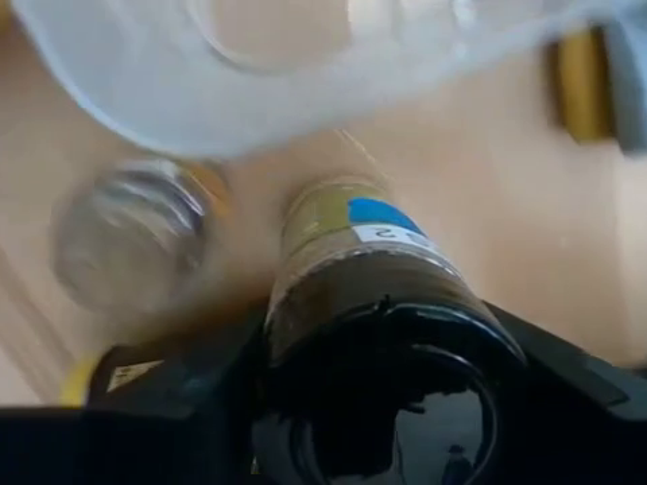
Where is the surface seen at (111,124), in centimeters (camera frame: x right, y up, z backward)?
(-7.5, 4.1, -15.4)

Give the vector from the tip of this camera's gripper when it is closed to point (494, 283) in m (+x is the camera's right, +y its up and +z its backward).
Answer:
(0.060, 0.002, -0.075)

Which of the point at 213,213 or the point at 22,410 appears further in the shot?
the point at 213,213

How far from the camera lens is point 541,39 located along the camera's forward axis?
0.483ft

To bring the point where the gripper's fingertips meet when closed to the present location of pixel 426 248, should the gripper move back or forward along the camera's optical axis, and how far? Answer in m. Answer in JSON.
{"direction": "back", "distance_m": 0.018}

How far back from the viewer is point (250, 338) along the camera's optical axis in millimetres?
80

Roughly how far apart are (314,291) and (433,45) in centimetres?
11.0

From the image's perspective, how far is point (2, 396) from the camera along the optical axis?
0.655 feet

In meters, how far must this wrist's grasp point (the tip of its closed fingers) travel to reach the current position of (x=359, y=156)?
0.07

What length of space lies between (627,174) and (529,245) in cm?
4.5

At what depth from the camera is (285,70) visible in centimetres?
14.8

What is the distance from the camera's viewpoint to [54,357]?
7.57 inches

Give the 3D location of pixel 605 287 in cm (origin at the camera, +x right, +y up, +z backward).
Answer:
(12.2, -2.0, -18.5)

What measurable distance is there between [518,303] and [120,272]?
6.62 inches

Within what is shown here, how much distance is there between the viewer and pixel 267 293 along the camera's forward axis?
0.601 feet

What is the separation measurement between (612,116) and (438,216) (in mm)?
66

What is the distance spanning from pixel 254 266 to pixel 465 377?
124 millimetres

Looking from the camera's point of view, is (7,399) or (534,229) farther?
(7,399)

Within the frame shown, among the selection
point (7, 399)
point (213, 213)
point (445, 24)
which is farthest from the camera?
point (7, 399)

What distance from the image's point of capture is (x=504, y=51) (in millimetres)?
149

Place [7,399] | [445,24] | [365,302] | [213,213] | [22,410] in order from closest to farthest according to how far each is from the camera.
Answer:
[22,410] < [365,302] < [445,24] < [213,213] < [7,399]

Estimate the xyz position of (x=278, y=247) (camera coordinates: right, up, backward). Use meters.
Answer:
(-0.018, -0.002, -0.176)

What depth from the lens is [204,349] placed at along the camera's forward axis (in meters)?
0.08

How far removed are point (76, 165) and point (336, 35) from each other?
0.11m

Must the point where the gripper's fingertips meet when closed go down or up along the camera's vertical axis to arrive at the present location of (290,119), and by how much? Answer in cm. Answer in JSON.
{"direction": "up", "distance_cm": 6.3}

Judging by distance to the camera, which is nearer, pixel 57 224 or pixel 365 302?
pixel 365 302

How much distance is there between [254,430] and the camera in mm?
68
